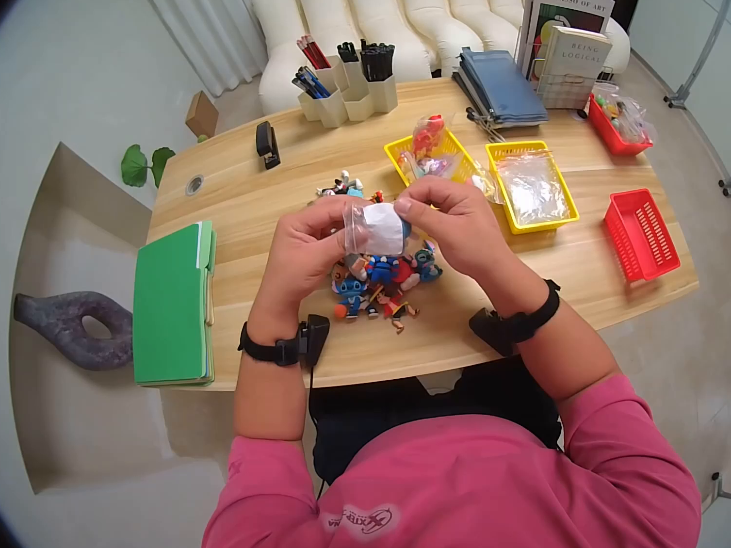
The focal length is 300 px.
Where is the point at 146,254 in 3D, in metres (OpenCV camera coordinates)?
(-0.487, -0.041, 0.528)

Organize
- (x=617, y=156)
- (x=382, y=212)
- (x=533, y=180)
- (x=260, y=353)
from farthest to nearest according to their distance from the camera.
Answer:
1. (x=617, y=156)
2. (x=533, y=180)
3. (x=260, y=353)
4. (x=382, y=212)

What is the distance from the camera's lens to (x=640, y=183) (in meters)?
0.403

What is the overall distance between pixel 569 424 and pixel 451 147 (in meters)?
0.453

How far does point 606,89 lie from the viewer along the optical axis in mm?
393

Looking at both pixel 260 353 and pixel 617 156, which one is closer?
pixel 260 353

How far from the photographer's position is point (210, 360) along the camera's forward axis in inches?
17.63

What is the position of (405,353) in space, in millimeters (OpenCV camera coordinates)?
(55, 112, 406)

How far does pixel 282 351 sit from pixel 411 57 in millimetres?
1380

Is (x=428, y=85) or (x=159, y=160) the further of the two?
(x=159, y=160)

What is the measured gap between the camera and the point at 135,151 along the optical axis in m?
0.948

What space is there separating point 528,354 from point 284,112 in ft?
2.195

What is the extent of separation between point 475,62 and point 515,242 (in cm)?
41.3

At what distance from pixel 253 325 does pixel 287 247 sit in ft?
0.345

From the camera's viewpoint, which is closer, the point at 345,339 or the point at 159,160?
the point at 345,339

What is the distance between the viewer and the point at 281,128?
0.585 meters

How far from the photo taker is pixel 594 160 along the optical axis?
1.434 ft

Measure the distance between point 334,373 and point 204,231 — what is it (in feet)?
1.171

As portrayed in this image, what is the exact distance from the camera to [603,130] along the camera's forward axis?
426mm

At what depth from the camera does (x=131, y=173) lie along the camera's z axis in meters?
0.969

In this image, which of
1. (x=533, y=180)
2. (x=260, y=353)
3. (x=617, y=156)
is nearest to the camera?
(x=260, y=353)

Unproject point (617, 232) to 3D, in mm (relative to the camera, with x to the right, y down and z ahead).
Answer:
(418, -68, 363)

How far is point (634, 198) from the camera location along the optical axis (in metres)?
0.358
